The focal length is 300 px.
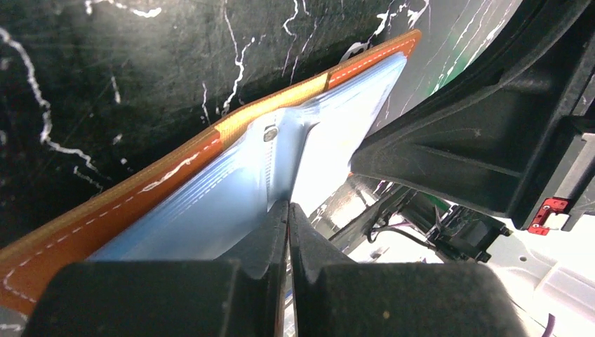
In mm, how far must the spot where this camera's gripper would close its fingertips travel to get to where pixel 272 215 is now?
28

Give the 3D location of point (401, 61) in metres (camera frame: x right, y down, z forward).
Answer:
(0.048, -0.048, 0.132)

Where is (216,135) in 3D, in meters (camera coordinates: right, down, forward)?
(-0.021, -0.010, 0.084)

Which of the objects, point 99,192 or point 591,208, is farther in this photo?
point 591,208

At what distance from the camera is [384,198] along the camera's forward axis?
39.4 cm

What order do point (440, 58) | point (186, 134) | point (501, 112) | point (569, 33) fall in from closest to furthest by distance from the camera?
point (186, 134) < point (569, 33) < point (501, 112) < point (440, 58)

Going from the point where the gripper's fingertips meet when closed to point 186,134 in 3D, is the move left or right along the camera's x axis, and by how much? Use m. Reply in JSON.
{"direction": "left", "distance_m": 0.028}

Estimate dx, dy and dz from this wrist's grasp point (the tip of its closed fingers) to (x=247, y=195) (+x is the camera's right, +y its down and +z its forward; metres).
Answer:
(-0.014, -0.009, -0.037)

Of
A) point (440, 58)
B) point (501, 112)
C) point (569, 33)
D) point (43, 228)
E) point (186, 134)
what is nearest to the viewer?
point (43, 228)

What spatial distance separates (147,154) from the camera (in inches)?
3.20

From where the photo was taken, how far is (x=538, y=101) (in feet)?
0.399

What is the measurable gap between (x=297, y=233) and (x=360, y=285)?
6.9 centimetres

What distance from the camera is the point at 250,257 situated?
0.263 ft

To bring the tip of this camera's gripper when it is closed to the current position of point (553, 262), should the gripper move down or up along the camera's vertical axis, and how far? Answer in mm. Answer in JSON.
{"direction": "down", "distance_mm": 89}

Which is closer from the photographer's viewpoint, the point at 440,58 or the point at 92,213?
the point at 92,213

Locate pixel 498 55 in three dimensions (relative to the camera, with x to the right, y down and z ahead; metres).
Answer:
(0.089, -0.050, 0.130)

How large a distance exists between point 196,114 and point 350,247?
406 millimetres

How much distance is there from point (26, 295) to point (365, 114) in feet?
0.440

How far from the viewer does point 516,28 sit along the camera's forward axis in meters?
0.129

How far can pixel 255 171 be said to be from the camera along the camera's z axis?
0.354 ft

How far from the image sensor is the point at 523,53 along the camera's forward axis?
114mm

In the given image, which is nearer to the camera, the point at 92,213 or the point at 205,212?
the point at 92,213

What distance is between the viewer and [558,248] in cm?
35.5

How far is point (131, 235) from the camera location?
0.080 m

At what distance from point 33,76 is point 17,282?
47 millimetres

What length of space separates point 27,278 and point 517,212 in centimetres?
17.7

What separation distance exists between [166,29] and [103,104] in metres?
0.021
